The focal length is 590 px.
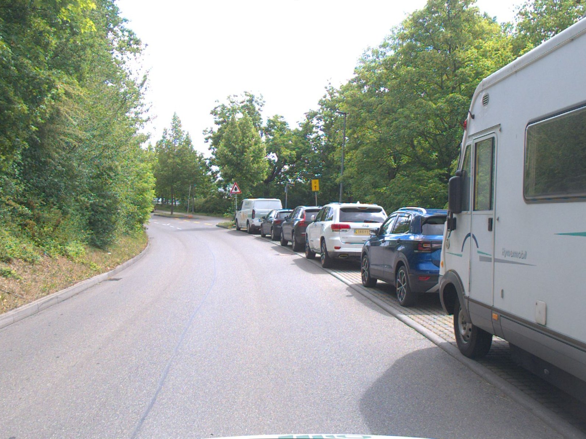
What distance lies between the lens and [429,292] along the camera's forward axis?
9195 millimetres

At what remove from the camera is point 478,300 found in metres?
5.68

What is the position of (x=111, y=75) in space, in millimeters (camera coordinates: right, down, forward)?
(-5704, -4345, 18631)

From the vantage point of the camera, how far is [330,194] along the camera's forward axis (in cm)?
6792

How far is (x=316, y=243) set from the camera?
17.7m

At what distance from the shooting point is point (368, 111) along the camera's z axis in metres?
28.3

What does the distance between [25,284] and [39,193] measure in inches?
163

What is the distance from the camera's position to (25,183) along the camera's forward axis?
13577 millimetres

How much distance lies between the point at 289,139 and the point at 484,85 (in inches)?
2128

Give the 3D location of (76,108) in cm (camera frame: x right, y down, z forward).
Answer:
(-492, -241, 1346)

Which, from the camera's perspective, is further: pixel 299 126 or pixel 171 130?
pixel 299 126

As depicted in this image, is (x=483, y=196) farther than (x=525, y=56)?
Yes

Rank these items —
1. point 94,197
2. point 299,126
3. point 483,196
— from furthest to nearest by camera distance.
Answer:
point 299,126
point 94,197
point 483,196

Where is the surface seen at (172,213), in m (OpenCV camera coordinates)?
(-12.13, -0.62, 59.41)

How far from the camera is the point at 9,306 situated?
8865mm

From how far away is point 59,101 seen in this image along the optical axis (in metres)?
11.6

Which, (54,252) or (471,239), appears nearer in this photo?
(471,239)

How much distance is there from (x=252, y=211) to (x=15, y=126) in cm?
2348

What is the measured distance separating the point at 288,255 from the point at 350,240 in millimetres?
5744

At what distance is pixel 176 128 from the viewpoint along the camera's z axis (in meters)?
58.6

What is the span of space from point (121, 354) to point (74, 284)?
19.2ft

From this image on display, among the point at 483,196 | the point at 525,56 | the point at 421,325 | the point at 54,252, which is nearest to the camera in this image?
the point at 525,56

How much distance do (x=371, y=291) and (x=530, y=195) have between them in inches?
277
